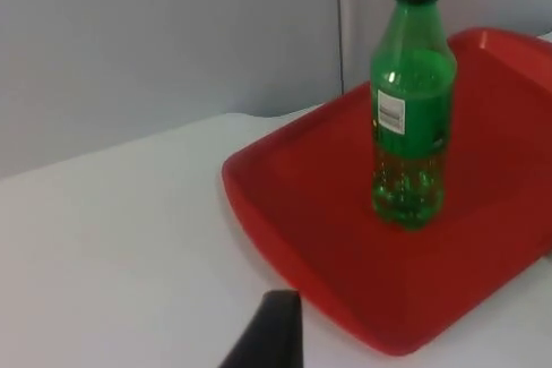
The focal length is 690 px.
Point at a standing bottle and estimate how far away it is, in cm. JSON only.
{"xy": [412, 107], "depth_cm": 48.9}
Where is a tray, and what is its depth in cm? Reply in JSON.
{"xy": [520, 123], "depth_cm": 68.5}
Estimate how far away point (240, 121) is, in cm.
71.1
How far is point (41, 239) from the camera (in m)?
0.617
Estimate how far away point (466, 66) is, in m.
0.751
